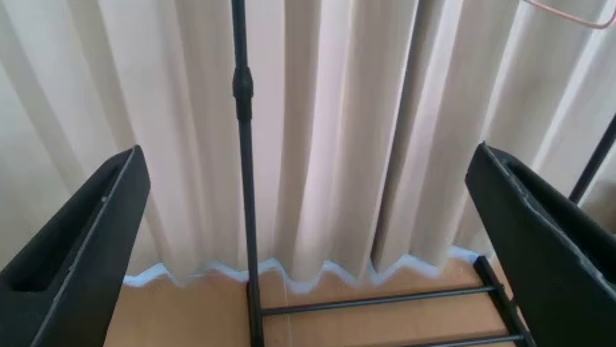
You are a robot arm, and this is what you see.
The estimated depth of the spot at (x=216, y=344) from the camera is 4 ft.
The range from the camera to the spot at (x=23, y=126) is 3 ft.
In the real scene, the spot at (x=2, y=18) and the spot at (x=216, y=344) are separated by 3 ft, point to point.
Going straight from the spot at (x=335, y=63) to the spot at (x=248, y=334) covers 3 ft.
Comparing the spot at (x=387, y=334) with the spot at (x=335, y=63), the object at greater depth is the spot at (x=387, y=334).
